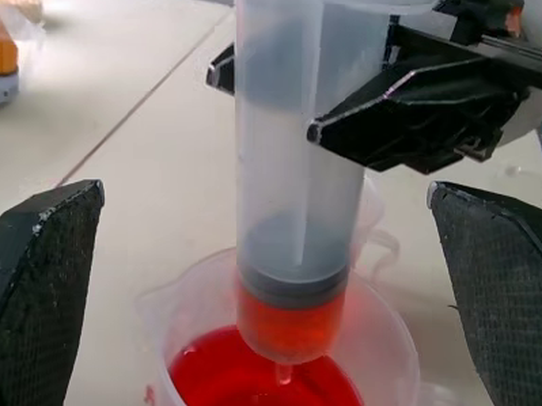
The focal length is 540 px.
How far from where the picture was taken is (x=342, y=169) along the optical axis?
14.1 cm

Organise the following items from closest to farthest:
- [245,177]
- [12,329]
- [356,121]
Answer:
[12,329] < [356,121] < [245,177]

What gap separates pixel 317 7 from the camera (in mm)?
115

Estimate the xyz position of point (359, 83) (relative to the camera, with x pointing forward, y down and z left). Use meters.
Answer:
(0.127, -0.028, -0.021)

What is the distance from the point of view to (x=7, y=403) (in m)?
0.061

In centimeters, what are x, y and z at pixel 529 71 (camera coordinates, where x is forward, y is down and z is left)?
(15.4, -3.7, -7.2)

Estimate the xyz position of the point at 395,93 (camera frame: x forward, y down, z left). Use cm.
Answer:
(12.3, -2.5, -2.8)

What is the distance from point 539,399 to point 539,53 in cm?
11.5

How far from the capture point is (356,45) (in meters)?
0.121

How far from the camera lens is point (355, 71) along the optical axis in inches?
4.90

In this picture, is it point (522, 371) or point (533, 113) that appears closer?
point (522, 371)

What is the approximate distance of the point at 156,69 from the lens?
0.549 m

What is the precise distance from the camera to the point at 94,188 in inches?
3.78

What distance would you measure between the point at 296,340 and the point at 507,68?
0.105 metres

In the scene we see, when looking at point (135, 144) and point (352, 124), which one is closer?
point (352, 124)

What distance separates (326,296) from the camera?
17.4 centimetres

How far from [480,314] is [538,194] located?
1.475 feet

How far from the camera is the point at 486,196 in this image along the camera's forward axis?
0.304 ft

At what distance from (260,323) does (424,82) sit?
0.094m

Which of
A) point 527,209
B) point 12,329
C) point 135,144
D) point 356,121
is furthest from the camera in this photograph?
point 135,144

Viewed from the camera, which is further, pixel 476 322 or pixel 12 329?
pixel 476 322

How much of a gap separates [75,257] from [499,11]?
5.90 inches

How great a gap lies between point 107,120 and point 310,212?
35.7 cm
